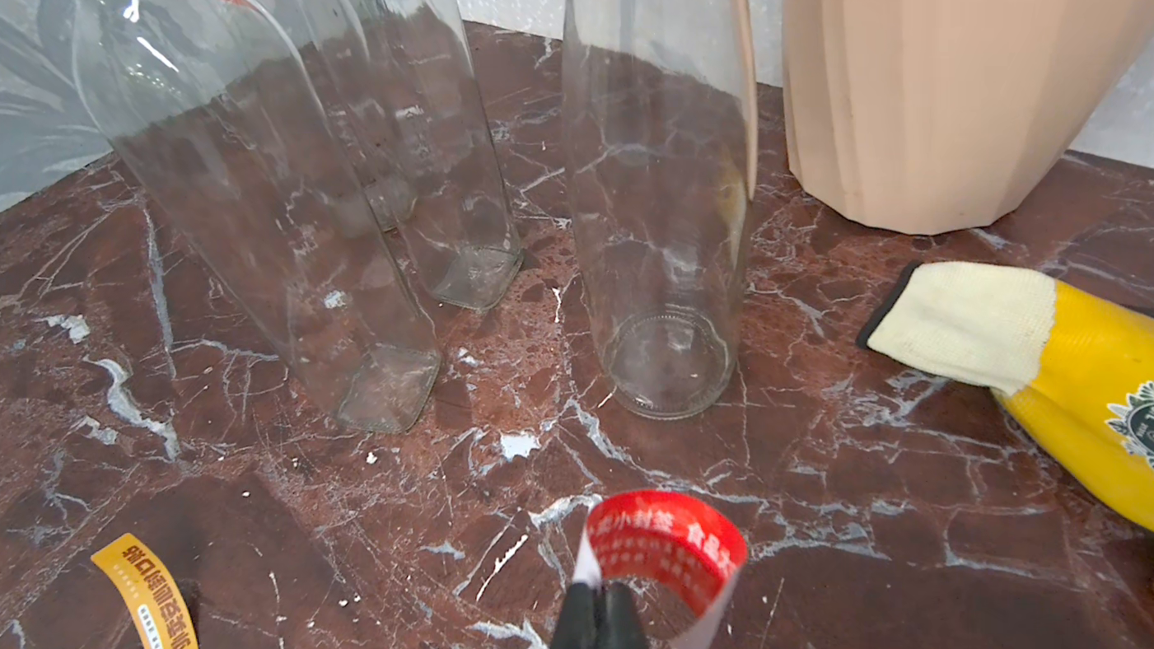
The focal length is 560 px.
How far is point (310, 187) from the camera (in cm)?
21.7
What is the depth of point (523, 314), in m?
0.348
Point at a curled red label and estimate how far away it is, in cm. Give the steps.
Location: (663, 545)
Opposite edges: (584, 529), (731, 595)
Span in the image = sqrt((731 - 584)**2 + (595 - 529)**2) = 161 px
Actual span ~ 3.1 cm
Distance from the camera = focal length * actual span / span in the image = 560 * 3.1 / 161 = 10.8 cm
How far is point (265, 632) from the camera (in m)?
0.243
